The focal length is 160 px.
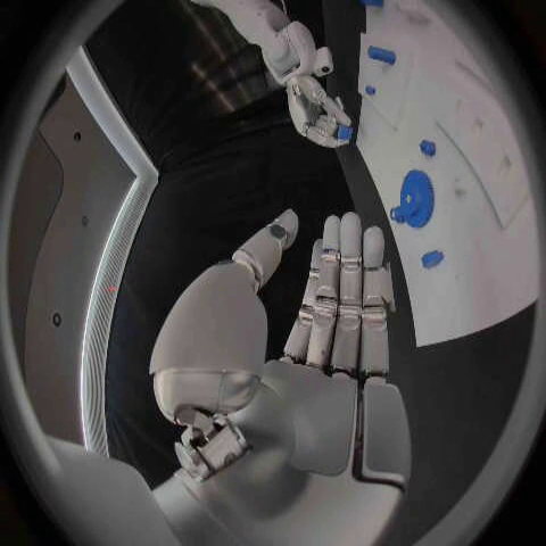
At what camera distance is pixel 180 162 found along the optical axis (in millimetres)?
1343

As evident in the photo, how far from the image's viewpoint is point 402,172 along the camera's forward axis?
16.9 cm

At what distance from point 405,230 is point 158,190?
2015 mm

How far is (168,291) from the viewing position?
810mm

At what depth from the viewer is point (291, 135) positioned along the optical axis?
3.104ft

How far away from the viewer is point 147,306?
830 mm

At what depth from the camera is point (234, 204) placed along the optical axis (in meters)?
0.87

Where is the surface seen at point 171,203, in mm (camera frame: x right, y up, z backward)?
(-936, 493, -1132)

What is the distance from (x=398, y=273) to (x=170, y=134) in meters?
1.91

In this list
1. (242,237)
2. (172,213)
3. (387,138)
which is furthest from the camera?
(172,213)

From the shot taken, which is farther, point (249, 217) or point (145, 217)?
point (145, 217)

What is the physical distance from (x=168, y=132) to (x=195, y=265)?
4.168 feet

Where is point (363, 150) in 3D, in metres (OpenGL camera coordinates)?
(0.207, 0.233, -0.291)

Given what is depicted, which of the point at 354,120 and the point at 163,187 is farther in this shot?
the point at 163,187

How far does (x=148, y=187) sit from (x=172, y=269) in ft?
3.57

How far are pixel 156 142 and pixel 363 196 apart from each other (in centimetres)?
192.3

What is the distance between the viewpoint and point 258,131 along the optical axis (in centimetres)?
108.0

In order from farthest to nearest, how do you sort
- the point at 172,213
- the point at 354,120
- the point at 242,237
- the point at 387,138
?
the point at 172,213, the point at 242,237, the point at 354,120, the point at 387,138

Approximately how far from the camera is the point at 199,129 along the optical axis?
111.5cm

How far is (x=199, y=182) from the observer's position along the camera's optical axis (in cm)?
107.9

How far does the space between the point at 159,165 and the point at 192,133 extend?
0.59 meters

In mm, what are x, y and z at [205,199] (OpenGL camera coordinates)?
(-502, 410, -976)
